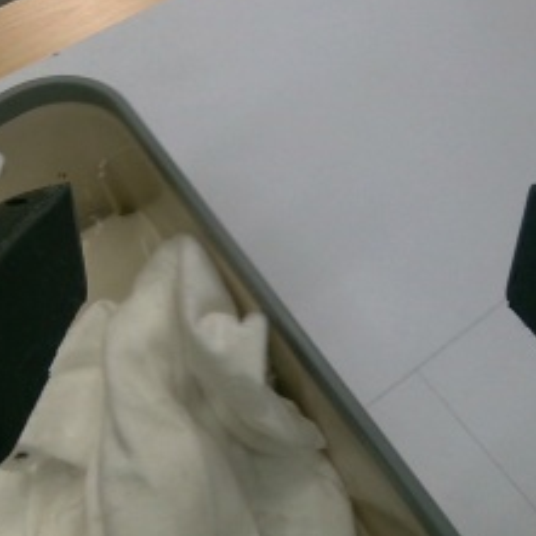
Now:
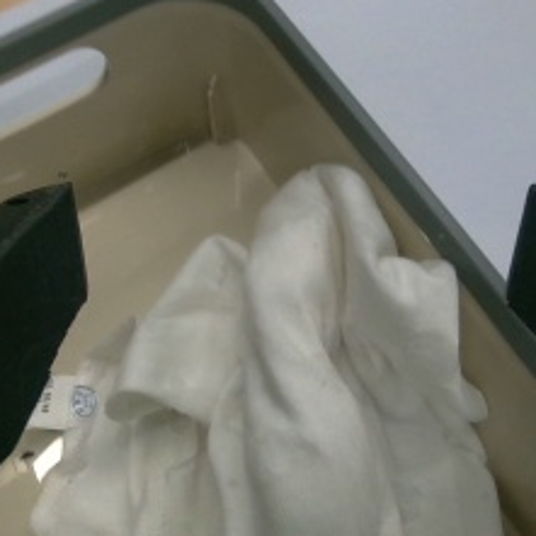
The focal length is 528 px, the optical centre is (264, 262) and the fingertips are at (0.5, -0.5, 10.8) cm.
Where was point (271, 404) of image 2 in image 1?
[116, 445]
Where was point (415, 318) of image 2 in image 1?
[225, 364]
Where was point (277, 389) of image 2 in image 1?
[119, 432]
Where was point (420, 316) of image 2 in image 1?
[229, 362]
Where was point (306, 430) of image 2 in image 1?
[138, 466]
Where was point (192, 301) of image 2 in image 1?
[77, 360]
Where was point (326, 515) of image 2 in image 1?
out of view
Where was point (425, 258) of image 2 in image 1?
[250, 310]
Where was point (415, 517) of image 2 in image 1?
out of view
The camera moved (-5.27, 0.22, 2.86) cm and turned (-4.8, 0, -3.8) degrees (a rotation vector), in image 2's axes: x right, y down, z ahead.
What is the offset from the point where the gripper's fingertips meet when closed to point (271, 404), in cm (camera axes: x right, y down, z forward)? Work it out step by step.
In image 1: (116, 445)
Lens distortion: small
With the camera's turn undone = (116, 445) rotated by (4.8, 0, 3.8) degrees = (109, 387)
Disparity in x = 109 - 271 = -162 px
Pixels from centre = 109 - 264 = -155 px
Depth = (focal length * move right - pixels from centre * move ahead) / disparity = (528 * (-5.27) - (-155) * 2.86) / (-162) = (-2782.56 - (-443.3)) / (-162) = -2339.26 / (-162) = 14.4 cm
Right of the camera = (x - centre x) * depth / focal length = (271 - 264) * 14.4 / 528 = 0.2 cm
Down from the camera = (y - centre y) * depth / focal length = (404 - 262) * 14.4 / 528 = 3.9 cm
From the fingertips = (right, down, depth) - fingertips = (0.2, 3.9, 14.4) - (0.5, -0.5, 10.8) = (-0.3, 4.4, 3.6) cm
Is that point where the fingertips would close? no
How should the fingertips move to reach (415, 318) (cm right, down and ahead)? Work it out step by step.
In image 1: (225, 364)
Lens distortion: small
With the camera's turn undone = (225, 364) rotated by (4.8, 0, 3.8) degrees = (220, 316)
Disparity in x = 220 - 415 = -195 px
Pixels from centre = 220 - 264 = -44 px
Depth = (focal length * move right - pixels from centre * move ahead) / disparity = (528 * (-5.27) - (-44) * 2.86) / (-195) = (-2782.56 - (-125.84)) / (-195) = -2656.72 / (-195) = 13.6 cm
Right of the camera = (x - centre x) * depth / focal length = (415 - 264) * 13.6 / 528 = 3.9 cm
Down from the camera = (y - centre y) * depth / focal length = (318 - 262) * 13.6 / 528 = 1.4 cm
From the fingertips = (right, down, depth) - fingertips = (3.9, 1.4, 13.6) - (0.5, -0.5, 10.8) = (3.4, 1.9, 2.8) cm
Is that point where the fingertips would close? no
